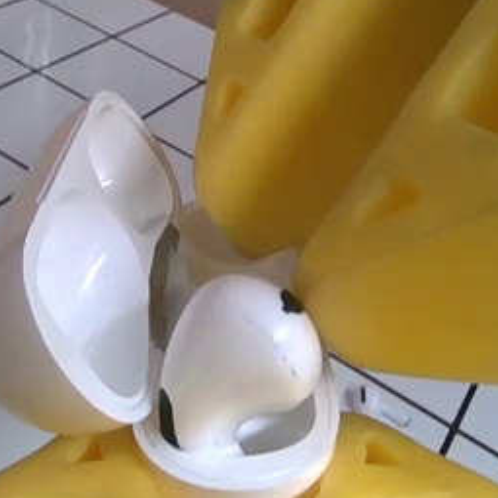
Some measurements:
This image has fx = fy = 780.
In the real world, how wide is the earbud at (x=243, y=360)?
16 millimeters
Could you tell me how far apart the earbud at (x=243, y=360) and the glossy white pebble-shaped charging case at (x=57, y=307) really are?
roughly 19 millimeters
